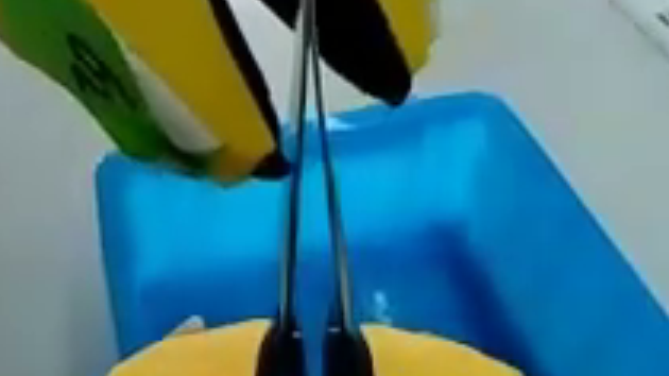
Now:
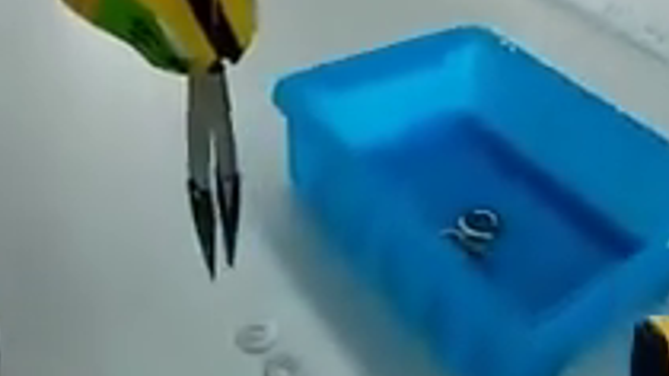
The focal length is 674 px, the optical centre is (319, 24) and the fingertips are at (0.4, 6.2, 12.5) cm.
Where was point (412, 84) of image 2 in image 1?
[374, 173]
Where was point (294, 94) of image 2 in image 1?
[113, 186]
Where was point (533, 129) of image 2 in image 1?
[528, 271]
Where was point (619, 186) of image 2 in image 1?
out of view
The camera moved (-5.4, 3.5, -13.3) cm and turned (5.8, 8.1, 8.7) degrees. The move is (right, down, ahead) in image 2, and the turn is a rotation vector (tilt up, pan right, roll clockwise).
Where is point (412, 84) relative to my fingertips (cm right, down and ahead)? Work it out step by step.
Same point in image 1: (374, 173)
Lens distortion: small
Without the rotation = (374, 173) rotated by (-5.8, -8.1, -8.7) degrees = (307, 242)
Disparity in y = 242 − 84 = 158 px
Pixels from centre = 242 − 24 = 218 px
Depth = (focal length × move down − pixels from centre × move ahead) / disparity = (674 × 3.5 − 218 × (-13.3)) / 158 = (2359 − (-2899.4)) / 158 = 5258.4 / 158 = 33.3 cm
Right of the camera = (x − centre x) × depth / focal length = (412 − 319) × 33.3 / 674 = 4.6 cm
Down from the camera = (y − centre y) × depth / focal length = (84 − 24) × 33.3 / 674 = 3.0 cm
From the fingertips = (right, down, depth) − fingertips = (4.6, 3.0, 33.3) − (0.4, 6.2, 12.5) = (4.2, -3.2, 20.8) cm
Between the fingers? no
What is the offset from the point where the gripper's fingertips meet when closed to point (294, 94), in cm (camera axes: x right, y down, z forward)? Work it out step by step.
Same point in image 1: (113, 186)
Lens distortion: large, but it mostly cancels out here
Without the rotation = (113, 186) rotated by (-5.8, -8.1, -8.7) degrees = (30, 311)
Disparity in x = 30 − 294 = -264 px
Pixels from centre = 30 − 319 = -289 px
Depth = (focal length × move right − pixels from centre × move ahead) / disparity = (674 × (-5.4) − (-289) × (-13.3)) / (-264) = (-3639.6 − 3843.7) / (-264) = -7483.3 / (-264) = 28.3 cm
Right of the camera = (x − centre x) × depth / focal length = (294 − 319) × 28.3 / 674 = -1.0 cm
Down from the camera = (y − centre y) × depth / focal length = (94 − 24) × 28.3 / 674 = 2.9 cm
From the fingertips = (right, down, depth) − fingertips = (-1.0, 2.9, 28.3) − (0.4, 6.2, 12.5) = (-1.4, -3.3, 15.8) cm
Between the fingers? no
